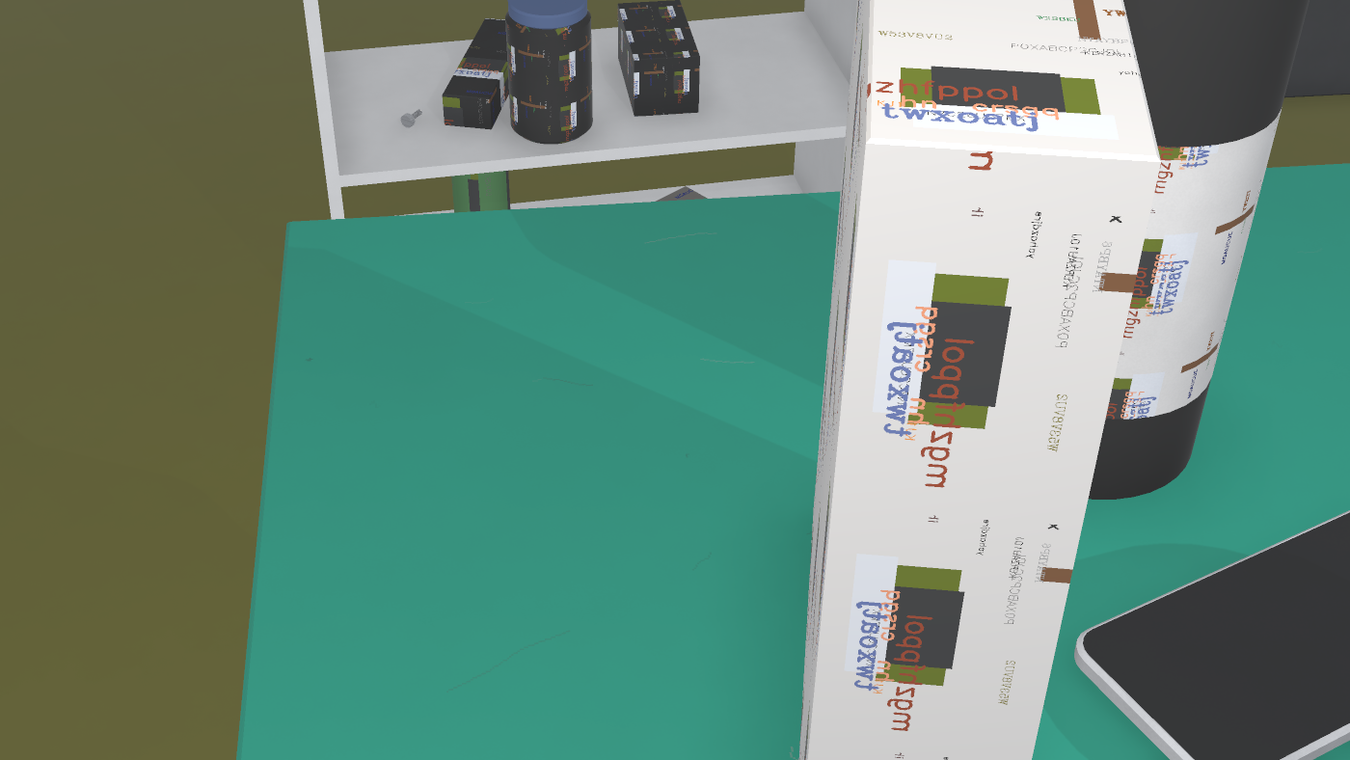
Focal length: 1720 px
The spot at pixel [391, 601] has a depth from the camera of 61 centimetres.
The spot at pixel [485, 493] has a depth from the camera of 66 centimetres.
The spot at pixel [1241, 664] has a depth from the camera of 58 centimetres.
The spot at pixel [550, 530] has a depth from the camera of 64 centimetres.
